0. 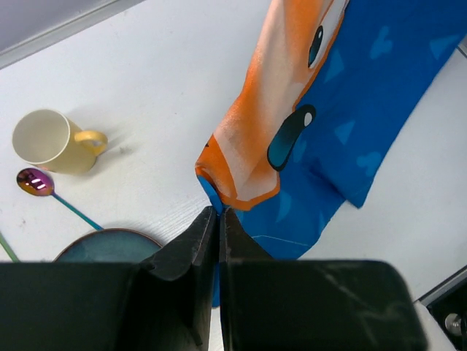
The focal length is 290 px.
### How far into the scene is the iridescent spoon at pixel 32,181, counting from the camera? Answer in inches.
17.4 inches.

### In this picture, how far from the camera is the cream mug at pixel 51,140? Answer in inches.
16.0 inches.

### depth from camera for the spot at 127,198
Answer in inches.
18.1 inches.

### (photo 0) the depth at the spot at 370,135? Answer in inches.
17.8 inches.

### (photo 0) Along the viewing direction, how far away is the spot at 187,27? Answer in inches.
21.0 inches.

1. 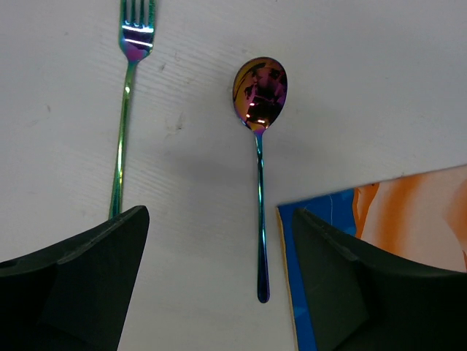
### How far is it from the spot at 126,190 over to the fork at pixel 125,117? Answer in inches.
2.2 inches.

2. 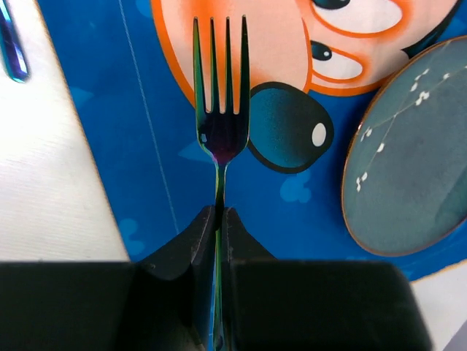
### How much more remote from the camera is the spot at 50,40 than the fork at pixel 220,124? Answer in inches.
1.4 inches.

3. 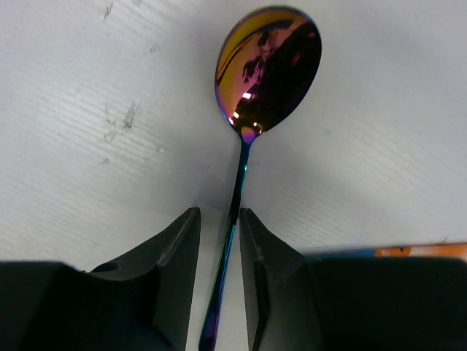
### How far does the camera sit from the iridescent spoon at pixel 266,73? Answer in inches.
4.5 inches.

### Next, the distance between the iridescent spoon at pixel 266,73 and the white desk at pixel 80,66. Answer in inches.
3.0 inches.

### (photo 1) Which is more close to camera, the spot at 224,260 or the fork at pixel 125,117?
The fork at pixel 125,117.

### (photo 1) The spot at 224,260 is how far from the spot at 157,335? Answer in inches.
3.9 inches.

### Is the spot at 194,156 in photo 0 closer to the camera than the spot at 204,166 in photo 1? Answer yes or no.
No.

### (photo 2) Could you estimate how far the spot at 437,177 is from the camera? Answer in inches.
11.9 inches.

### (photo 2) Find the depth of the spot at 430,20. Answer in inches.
9.2 inches.

